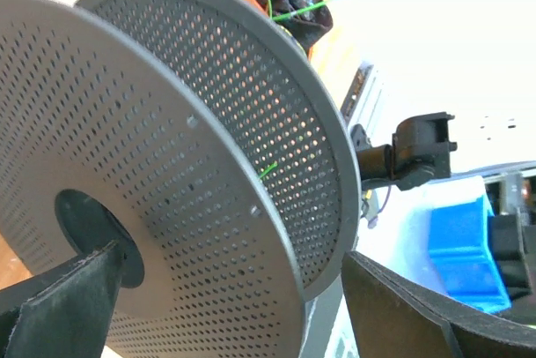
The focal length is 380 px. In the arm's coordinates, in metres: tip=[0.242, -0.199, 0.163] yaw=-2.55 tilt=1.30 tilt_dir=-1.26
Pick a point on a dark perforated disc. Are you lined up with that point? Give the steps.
Dark perforated disc: pixel (74, 117)
Spot straight below the gripper: (68, 280)
Offset right in the image ~ -0.064 m
Offset up in the image ~ 0.036 m
Image right, in the arm's axes = (cos(yaw), sin(yaw)) = (cos(-2.55), sin(-2.55)) = (-0.830, -0.558)
Image up, in the arm's axes = (-sin(yaw), cos(yaw)) = (0.558, -0.830)
Move = offset right * image right + offset up * image up = -0.064 * (-0.830, -0.558) + 0.036 * (0.558, -0.830) = (0.073, 0.006) m
Target = tip + move = (0.242, -0.199) + (0.073, 0.006) = (0.315, -0.193) m
Length of the move = sqrt(0.073**2 + 0.006**2) = 0.073 m
Lined up (within 0.02 m)? 0.073 >= 0.02, so no
